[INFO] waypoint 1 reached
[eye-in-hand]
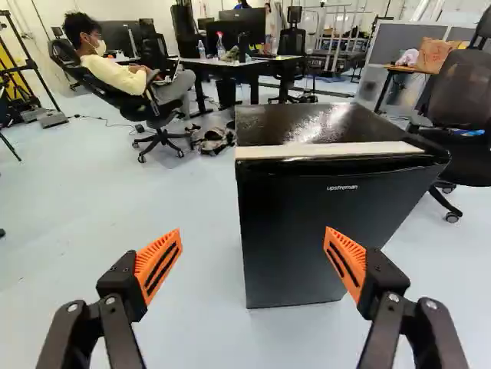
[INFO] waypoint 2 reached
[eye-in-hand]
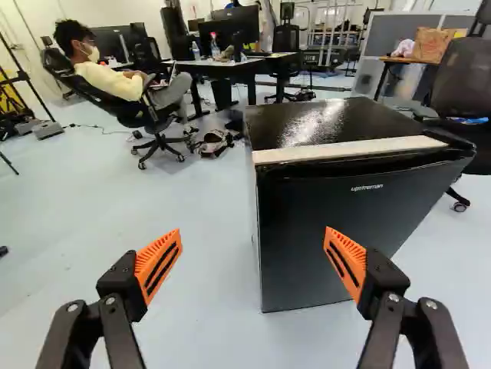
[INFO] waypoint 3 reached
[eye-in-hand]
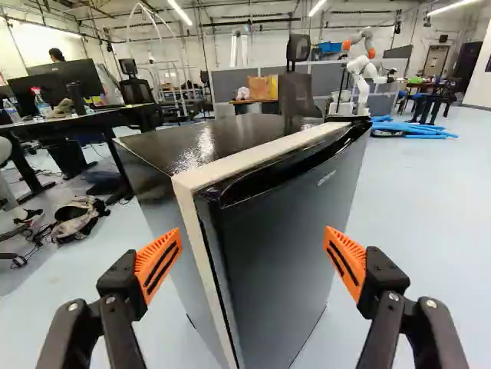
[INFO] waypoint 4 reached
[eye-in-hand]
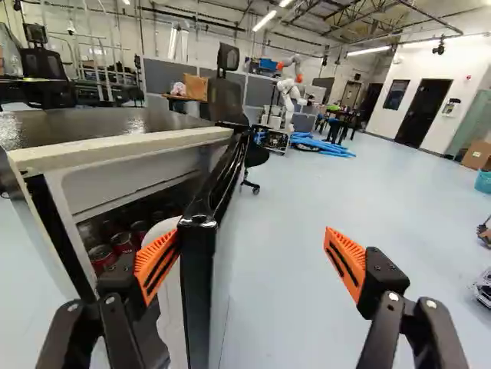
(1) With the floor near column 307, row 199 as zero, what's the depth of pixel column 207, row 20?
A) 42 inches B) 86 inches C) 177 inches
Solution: C)
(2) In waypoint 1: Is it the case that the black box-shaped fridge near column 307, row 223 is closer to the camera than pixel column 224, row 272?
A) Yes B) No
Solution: A)
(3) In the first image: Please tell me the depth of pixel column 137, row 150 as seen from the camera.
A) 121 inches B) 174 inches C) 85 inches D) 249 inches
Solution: C)
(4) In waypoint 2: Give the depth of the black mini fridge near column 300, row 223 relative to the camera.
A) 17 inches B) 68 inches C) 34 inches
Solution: A)
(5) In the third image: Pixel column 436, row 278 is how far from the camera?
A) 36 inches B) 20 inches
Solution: A)
